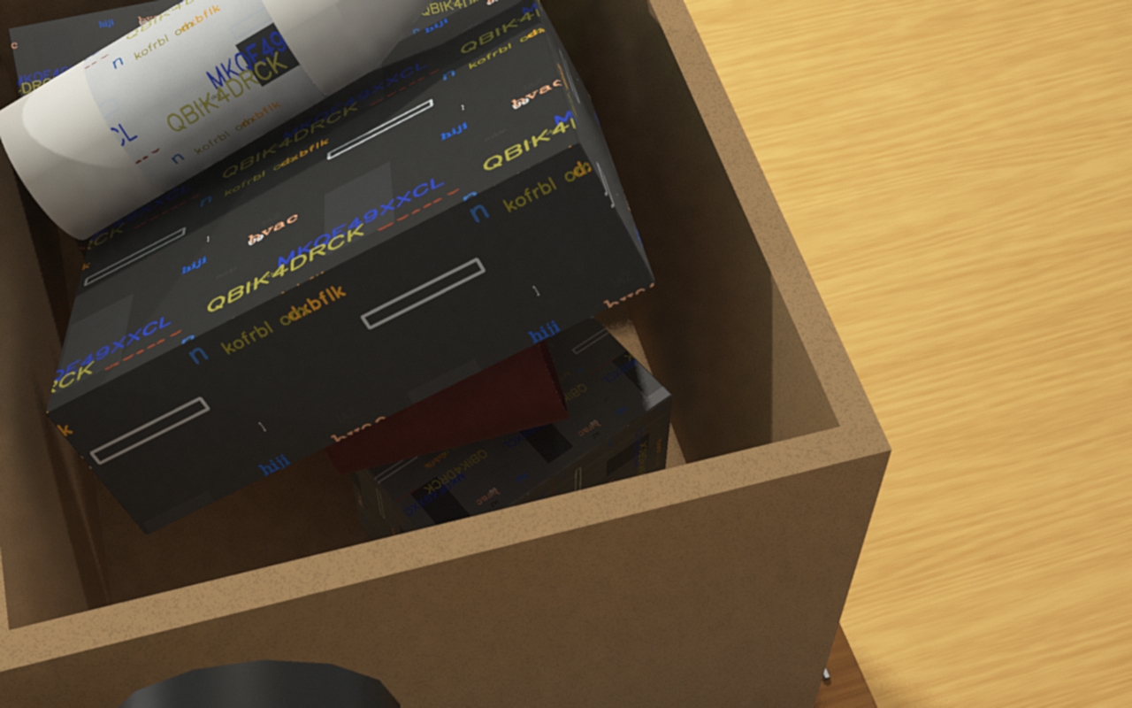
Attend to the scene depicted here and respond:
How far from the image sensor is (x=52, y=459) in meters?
0.687

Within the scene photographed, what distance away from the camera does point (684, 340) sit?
75.4 centimetres

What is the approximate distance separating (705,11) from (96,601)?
61.84 inches

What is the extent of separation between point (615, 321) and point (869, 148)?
122.6 cm

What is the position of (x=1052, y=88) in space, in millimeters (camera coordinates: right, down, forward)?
(597, -325, 2070)

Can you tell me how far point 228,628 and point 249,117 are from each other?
0.219m

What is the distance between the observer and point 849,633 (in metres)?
1.649

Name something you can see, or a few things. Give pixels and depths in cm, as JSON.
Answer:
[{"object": "box", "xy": [346, 265], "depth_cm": 57.4}]

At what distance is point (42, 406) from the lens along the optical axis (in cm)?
69.4

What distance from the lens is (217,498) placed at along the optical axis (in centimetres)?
61.7

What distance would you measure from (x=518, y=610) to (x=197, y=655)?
0.109 m

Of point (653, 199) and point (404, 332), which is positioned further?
point (653, 199)

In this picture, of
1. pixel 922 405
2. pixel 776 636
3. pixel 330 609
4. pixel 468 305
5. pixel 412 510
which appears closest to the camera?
pixel 330 609

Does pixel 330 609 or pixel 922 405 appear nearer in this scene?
pixel 330 609

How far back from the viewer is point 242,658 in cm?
54.9

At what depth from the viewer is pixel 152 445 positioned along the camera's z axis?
60.2cm

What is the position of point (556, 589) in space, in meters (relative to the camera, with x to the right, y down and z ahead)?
(-0.003, 0.080, 0.572)

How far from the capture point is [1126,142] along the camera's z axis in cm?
201.9
